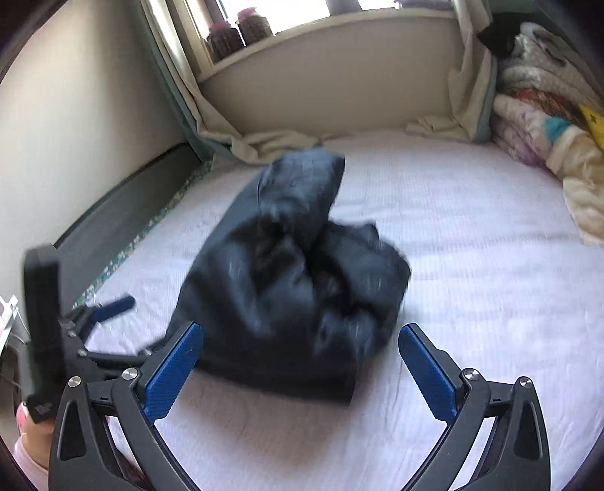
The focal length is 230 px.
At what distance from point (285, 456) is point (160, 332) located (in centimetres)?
32.1

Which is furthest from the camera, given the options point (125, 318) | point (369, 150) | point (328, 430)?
point (369, 150)

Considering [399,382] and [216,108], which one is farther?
[216,108]

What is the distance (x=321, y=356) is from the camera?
0.162 metres

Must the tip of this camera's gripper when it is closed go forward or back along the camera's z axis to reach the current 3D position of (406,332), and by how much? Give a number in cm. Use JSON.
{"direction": "back", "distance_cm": 2.7}

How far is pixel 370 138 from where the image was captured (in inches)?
30.09

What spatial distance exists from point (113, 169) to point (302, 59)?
94.3 cm

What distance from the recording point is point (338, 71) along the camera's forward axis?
2.222 feet

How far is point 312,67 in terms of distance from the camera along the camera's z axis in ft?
2.273

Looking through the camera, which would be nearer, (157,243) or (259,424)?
(259,424)

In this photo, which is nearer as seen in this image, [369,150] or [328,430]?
[328,430]

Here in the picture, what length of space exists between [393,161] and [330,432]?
23.82 inches

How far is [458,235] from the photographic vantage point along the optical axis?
0.283 metres

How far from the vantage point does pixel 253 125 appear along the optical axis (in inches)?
37.60

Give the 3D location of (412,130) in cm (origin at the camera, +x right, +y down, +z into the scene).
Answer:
(40.5, -45.4, 66.4)

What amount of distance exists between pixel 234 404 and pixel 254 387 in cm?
3.8

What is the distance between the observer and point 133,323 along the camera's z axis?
1.401 ft

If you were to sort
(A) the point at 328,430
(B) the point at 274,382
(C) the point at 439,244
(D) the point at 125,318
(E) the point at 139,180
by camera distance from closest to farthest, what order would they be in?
(A) the point at 328,430 < (B) the point at 274,382 < (C) the point at 439,244 < (D) the point at 125,318 < (E) the point at 139,180

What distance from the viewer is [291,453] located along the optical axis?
0.610ft

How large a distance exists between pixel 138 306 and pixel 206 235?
25.9 centimetres

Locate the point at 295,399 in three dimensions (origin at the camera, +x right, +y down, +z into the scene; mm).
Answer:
(-4, 163, 235)

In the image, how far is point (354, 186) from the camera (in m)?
0.503

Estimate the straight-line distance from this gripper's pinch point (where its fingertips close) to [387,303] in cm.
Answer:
10.2

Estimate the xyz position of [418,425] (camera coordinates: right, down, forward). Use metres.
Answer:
(0.120, 0.167, 0.167)

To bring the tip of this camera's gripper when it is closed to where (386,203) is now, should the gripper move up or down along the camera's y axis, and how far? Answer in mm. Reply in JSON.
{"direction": "up", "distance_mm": 142}

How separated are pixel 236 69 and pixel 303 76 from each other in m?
0.318

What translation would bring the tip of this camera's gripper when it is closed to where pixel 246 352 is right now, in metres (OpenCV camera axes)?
(-0.045, 0.042, 0.052)
